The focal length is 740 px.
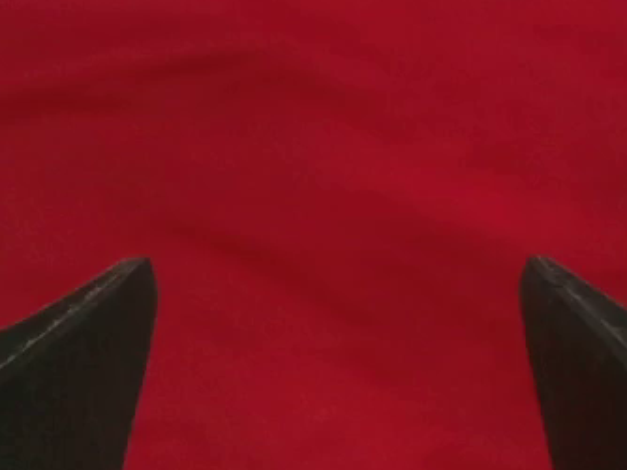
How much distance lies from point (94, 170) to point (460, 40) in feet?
0.504

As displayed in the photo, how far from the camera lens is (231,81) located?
0.937 ft

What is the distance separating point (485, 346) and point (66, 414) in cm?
21.4

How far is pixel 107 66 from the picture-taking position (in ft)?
0.956

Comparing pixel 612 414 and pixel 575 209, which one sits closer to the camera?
pixel 612 414

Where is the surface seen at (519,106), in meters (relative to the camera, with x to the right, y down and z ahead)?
(0.078, -0.049, 0.273)

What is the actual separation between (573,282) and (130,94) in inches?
8.43

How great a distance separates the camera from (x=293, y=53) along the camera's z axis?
0.918 feet

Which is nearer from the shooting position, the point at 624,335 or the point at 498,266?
the point at 624,335

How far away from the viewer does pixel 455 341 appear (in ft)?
0.976

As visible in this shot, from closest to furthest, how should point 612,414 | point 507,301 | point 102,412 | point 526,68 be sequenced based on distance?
point 612,414 < point 102,412 < point 526,68 < point 507,301

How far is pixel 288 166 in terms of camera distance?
11.42 inches

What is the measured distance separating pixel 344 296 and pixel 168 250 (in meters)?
0.074

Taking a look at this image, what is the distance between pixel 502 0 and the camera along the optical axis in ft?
0.868

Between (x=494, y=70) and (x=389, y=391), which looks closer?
(x=494, y=70)

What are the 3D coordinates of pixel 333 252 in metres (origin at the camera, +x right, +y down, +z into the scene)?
(0.008, 0.007, 0.296)

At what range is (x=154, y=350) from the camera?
316 mm

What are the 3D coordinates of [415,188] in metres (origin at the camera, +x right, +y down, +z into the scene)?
(0.040, -0.018, 0.285)

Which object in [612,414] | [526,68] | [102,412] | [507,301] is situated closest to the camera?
[612,414]

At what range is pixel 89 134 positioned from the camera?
0.298 m

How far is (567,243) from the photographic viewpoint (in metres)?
0.282

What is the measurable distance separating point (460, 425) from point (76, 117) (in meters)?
0.199

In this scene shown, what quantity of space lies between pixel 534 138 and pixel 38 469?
22.1 centimetres
